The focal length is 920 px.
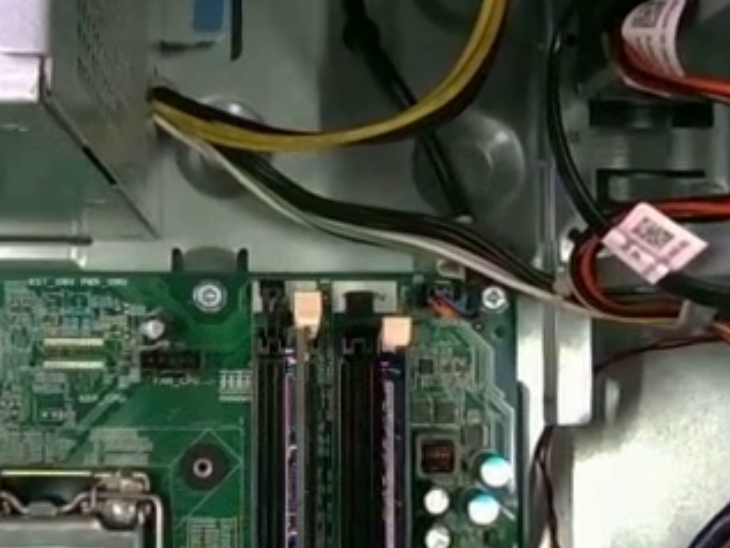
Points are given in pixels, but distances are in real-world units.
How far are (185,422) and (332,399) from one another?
1.49 inches

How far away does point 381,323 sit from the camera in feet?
0.740

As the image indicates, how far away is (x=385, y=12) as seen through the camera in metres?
0.254

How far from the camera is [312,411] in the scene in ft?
0.750

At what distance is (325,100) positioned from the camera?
0.249 metres

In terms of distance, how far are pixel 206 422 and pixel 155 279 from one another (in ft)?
0.127

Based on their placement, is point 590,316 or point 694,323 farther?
point 590,316

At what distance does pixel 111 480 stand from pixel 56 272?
0.054 meters

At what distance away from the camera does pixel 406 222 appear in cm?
23.7

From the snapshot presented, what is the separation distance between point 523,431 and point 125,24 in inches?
5.85

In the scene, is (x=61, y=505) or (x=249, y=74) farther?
(x=249, y=74)

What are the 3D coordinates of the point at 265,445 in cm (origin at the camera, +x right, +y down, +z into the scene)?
(-2.5, 4.3, 22.8)

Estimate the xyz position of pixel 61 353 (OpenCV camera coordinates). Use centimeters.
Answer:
(-7.7, 2.0, 22.5)

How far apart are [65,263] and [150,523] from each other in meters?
0.070

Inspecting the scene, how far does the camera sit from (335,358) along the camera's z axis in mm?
229

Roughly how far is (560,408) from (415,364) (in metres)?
0.042

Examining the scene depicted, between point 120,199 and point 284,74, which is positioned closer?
point 120,199

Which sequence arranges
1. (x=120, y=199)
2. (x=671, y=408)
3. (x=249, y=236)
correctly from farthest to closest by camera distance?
(x=671, y=408)
(x=249, y=236)
(x=120, y=199)

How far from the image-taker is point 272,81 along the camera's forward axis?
248mm

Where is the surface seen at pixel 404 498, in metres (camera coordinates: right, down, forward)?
(0.009, 0.054, 0.223)

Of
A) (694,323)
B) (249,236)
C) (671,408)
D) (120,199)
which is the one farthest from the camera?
(671,408)

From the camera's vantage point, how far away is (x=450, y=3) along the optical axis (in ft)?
0.840

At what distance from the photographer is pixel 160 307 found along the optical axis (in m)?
0.229
